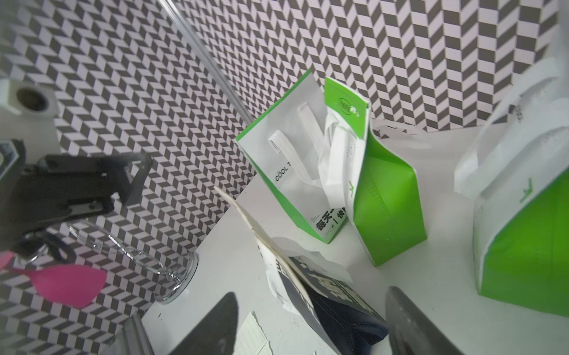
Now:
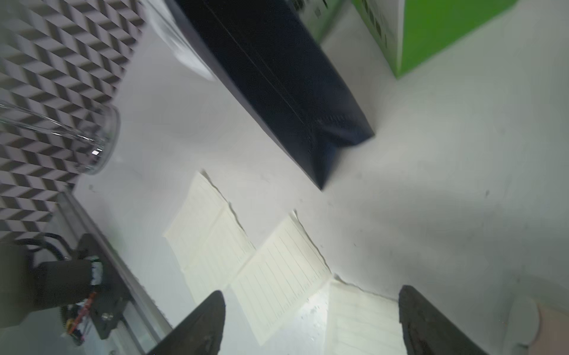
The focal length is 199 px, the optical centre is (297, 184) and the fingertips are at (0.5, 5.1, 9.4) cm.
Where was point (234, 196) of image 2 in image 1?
[273, 336]
